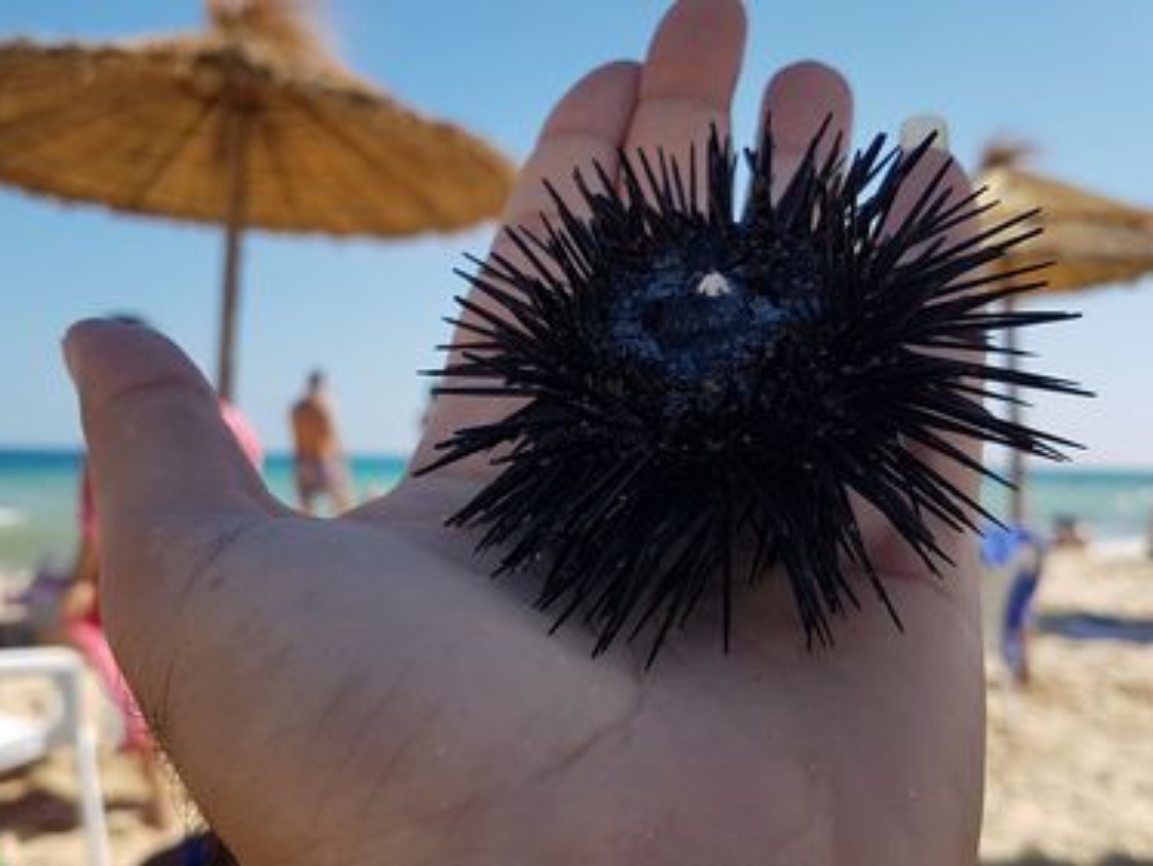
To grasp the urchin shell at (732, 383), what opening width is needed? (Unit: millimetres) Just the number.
95
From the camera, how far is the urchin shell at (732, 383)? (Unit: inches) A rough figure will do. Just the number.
10
